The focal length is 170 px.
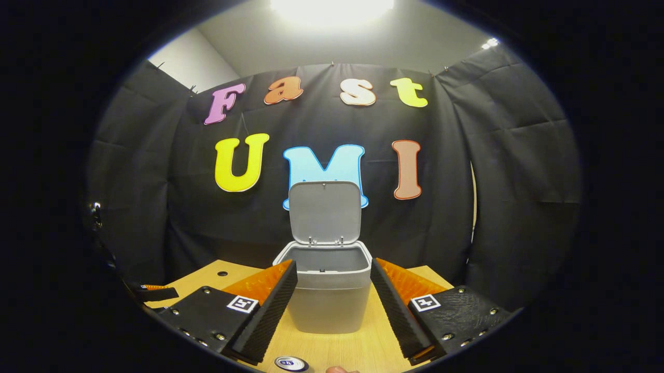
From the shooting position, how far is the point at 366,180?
0.67 m

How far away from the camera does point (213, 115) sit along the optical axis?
2.233 feet

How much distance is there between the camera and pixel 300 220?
44.8cm

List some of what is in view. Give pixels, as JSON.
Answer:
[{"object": "bin", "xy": [327, 295]}, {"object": "pop can", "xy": [290, 363]}]

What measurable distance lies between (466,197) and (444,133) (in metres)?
0.38

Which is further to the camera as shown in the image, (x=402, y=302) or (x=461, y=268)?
(x=461, y=268)

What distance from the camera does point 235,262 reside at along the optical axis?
69.9 cm

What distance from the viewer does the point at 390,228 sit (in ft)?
2.28

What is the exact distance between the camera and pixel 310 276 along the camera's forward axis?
260mm

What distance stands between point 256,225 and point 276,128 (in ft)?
1.70

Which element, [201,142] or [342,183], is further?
[201,142]

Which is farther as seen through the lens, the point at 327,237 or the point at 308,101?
the point at 308,101

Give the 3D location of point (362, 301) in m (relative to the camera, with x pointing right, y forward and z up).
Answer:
(0.059, 0.264, -0.257)

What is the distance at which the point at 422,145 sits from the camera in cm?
66.8

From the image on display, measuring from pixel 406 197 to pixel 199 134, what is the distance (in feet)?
3.91

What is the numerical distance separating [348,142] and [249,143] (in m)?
0.46

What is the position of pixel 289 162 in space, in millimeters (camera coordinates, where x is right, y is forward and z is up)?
(-186, 669, 140)

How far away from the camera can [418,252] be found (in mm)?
702
